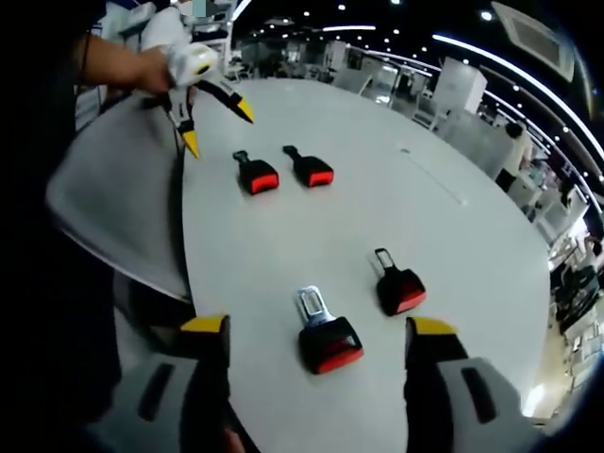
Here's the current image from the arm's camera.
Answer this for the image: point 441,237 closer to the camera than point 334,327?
Nope
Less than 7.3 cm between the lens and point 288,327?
Nope
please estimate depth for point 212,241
Roughly 23.2 cm from the viewpoint.
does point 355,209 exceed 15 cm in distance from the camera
Yep
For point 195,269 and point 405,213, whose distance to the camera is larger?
Point 405,213 is further away.
